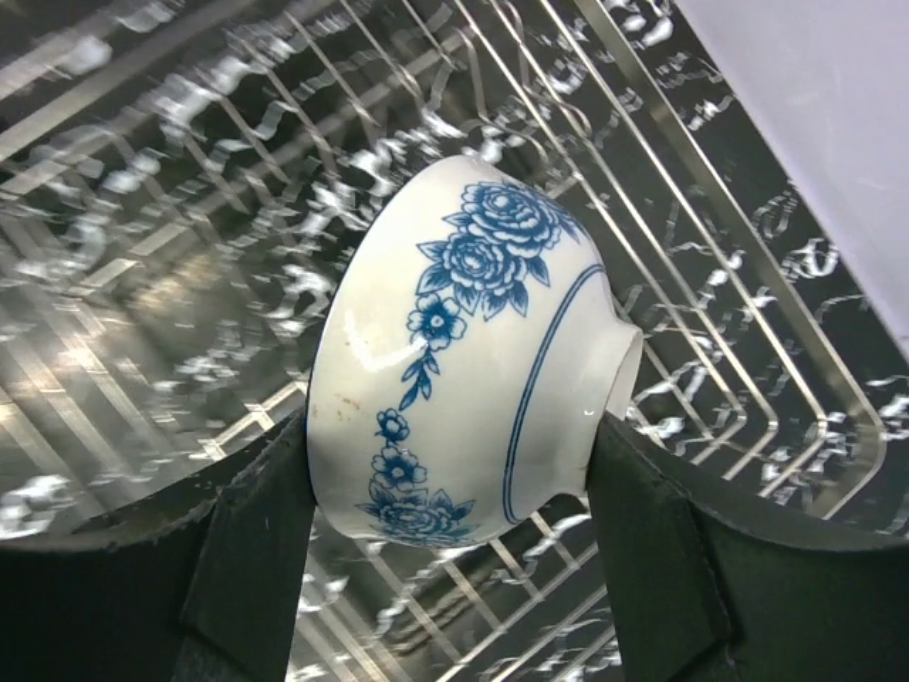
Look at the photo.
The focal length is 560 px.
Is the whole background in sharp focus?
No, parts are blurry
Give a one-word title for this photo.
Bowl
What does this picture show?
A white bowl with blue flowers is held between two dark gripper fingers above a metal wire rack on a dark surface with white marbling.
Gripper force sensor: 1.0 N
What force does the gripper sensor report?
1.0 N
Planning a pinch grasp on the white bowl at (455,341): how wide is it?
roughly 6.8 cm
